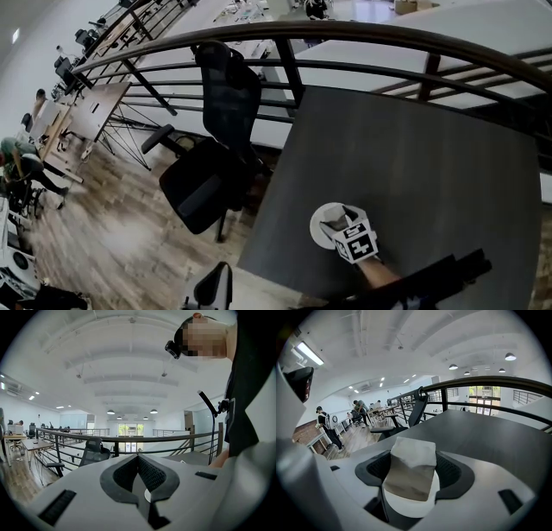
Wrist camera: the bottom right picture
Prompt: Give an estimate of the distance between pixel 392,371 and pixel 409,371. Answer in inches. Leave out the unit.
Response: 42.4

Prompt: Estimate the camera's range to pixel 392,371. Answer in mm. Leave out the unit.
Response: 2863

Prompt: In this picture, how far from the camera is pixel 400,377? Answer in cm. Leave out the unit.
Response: 606.2

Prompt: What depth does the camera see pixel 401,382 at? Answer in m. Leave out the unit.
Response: 6.311

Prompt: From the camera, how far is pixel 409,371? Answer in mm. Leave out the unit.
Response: 3317

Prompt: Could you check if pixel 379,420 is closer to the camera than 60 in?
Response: no

